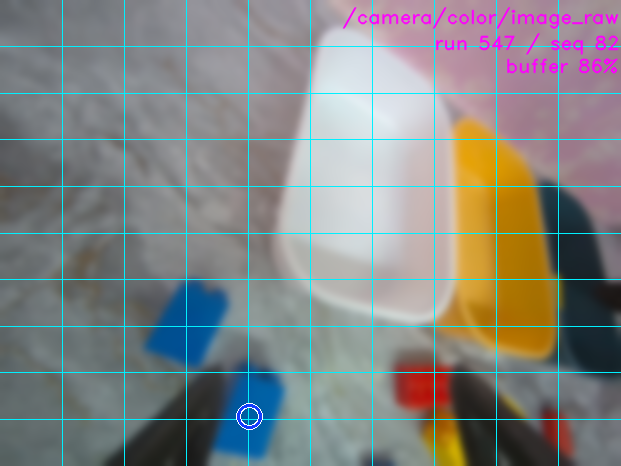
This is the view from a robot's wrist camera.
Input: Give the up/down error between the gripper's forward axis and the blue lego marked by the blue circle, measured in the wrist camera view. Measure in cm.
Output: Down 8.1 cm
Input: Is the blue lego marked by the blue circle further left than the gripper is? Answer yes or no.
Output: Yes
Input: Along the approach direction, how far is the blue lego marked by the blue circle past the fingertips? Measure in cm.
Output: Roughly 3.5 cm
